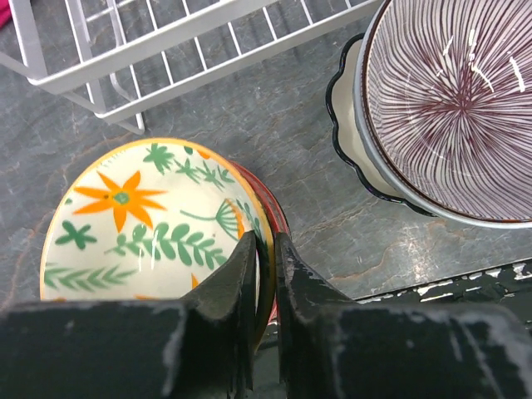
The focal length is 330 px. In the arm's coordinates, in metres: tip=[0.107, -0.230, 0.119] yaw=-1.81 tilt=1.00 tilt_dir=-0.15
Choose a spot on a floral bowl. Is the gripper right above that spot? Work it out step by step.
Floral bowl: pixel (158, 214)
Going straight down, the gripper lands at: (266, 240)
Error right in the picture ≈ -0.064 m
Error up in the picture ≈ 0.014 m
Picture right, in the arm's axes = (cos(yaw), sin(yaw)) = (cos(-1.81), sin(-1.81)) = (-0.237, -0.972)
Picture up, in the arm's axes = (-sin(yaw), cos(yaw)) = (0.972, -0.237)
Move = error right × picture right + error up × picture up = -0.064 × (-0.237, -0.972) + 0.014 × (0.972, -0.237) = (0.029, 0.059) m
Target = tip + move = (0.107, -0.230) + (0.029, 0.059) = (0.136, -0.171) m
Distance to move = √(0.029² + 0.059²) = 0.066 m
Lined up (within 0.02 m)? 0.066 ≥ 0.02, so no
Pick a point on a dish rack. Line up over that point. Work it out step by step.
Dish rack: pixel (78, 85)
Going straight down, the gripper lands at: (266, 240)
Error right in the picture ≈ -0.108 m
Error up in the picture ≈ 0.087 m
Picture right, in the arm's axes = (cos(yaw), sin(yaw)) = (cos(-1.81), sin(-1.81)) = (-0.237, -0.972)
Picture up, in the arm's axes = (-sin(yaw), cos(yaw)) = (0.972, -0.237)
Move = error right × picture right + error up × picture up = -0.108 × (-0.237, -0.972) + 0.087 × (0.972, -0.237) = (0.110, 0.084) m
Target = tip + move = (0.107, -0.230) + (0.110, 0.084) = (0.217, -0.146) m
Distance to move = √(0.110² + 0.084²) = 0.138 m
Lined up already (within 0.02 m)? 0.138 ≥ 0.02, so no
